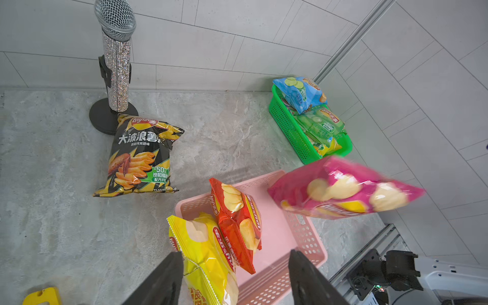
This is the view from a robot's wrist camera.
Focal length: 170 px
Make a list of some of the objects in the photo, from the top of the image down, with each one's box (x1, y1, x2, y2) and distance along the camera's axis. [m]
silver microphone: [94, 0, 136, 112], 0.247 m
blue chip bag: [273, 77, 327, 114], 0.638 m
green plastic basket: [269, 85, 353, 164], 0.661 m
black chip bag: [93, 114, 184, 197], 0.371 m
yellow chip bag: [307, 136, 342, 157], 0.640 m
pink chip bag: [268, 156, 425, 219], 0.301 m
pink plastic basket: [175, 170, 327, 305], 0.520 m
red chip bag: [209, 178, 262, 274], 0.324 m
yellow chip bag: [167, 212, 238, 305], 0.242 m

